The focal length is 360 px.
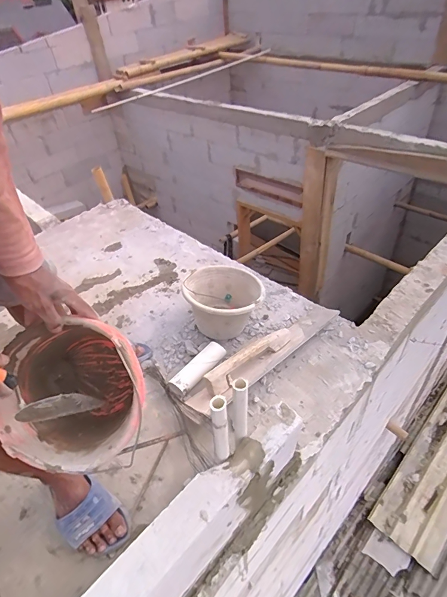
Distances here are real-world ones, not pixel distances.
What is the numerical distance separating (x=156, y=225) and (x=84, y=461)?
1.28 m

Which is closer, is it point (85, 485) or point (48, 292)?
point (48, 292)

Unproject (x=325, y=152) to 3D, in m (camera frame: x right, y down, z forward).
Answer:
(0.722, -1.029, 2.569)

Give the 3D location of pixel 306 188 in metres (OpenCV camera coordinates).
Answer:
(0.630, -0.840, 2.780)

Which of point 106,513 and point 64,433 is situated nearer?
point 64,433

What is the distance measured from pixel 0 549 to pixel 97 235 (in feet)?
4.05

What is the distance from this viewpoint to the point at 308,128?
2601 mm

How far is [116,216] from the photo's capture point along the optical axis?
5.965 ft

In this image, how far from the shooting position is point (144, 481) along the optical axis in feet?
2.88

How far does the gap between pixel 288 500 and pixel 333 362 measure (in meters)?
0.42

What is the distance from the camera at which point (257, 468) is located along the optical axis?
0.69 meters

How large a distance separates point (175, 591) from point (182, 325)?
71.6 centimetres

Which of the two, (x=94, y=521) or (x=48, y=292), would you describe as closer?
(x=48, y=292)

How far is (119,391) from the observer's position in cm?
73.0

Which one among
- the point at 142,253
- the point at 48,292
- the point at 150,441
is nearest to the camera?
the point at 48,292

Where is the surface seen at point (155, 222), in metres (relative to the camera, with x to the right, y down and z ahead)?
(-0.323, -0.357, 1.722)

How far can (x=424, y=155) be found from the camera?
7.661ft

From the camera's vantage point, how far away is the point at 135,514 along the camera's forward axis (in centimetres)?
81.7

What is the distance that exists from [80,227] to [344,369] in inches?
52.84

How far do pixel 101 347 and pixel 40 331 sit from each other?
0.488ft

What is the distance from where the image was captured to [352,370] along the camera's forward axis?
107.1 centimetres

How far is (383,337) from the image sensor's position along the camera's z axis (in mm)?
1160

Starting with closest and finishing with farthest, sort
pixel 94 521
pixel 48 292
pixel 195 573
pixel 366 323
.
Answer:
1. pixel 48 292
2. pixel 195 573
3. pixel 94 521
4. pixel 366 323
